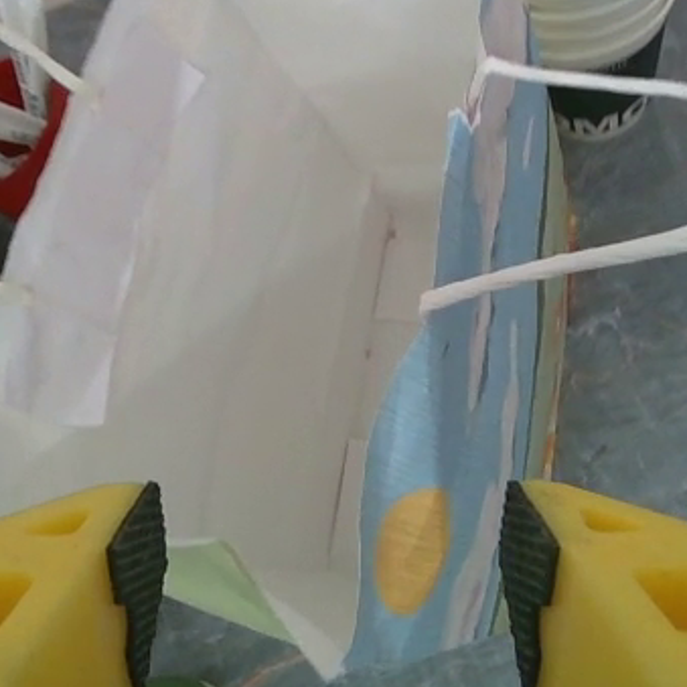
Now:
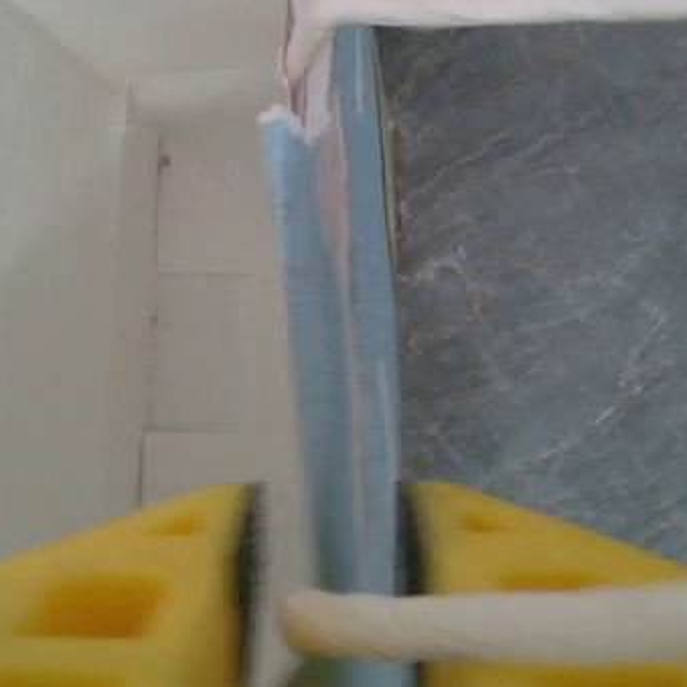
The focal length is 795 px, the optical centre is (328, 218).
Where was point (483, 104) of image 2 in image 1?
[641, 196]
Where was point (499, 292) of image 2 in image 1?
[650, 347]
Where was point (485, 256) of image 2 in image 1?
[638, 316]
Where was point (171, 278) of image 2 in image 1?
[381, 320]
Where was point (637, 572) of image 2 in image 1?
on the gripper
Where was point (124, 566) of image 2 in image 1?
on the gripper
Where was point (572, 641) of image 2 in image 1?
on the gripper
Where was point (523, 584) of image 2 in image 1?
on the gripper
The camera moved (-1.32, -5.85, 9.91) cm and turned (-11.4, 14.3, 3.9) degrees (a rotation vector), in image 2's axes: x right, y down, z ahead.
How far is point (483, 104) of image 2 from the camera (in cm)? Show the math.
Match in image 1: (641, 196)
Lens distortion: small
Without the rotation = (641, 196) rotated by (11.4, -14.3, -3.9) degrees = (426, 26)
Parallax in y = 26 - 104 = -78 px
Pixels from centre = 26 - 218 = -192 px
Depth = (focal length * move down - pixels from centre * move ahead) / parallax = (795 * (-5.85) - (-192) * 9.91) / (-78) = (-4650.75 - (-1902.72)) / (-78) = -2748.03 / (-78) = 35.2 cm
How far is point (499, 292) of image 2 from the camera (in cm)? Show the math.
Match in image 1: (650, 347)
Lens distortion: small
Without the rotation = (650, 347) rotated by (11.4, -14.3, -3.9) degrees = (436, 170)
Parallax in y = 170 - 292 = -122 px
Pixels from centre = 170 - 218 = -48 px
Depth = (focal length * move down - pixels from centre * move ahead) / parallax = (795 * (-5.85) - (-48) * 9.91) / (-122) = (-4650.75 - (-475.68)) / (-122) = -4175.07 / (-122) = 34.2 cm
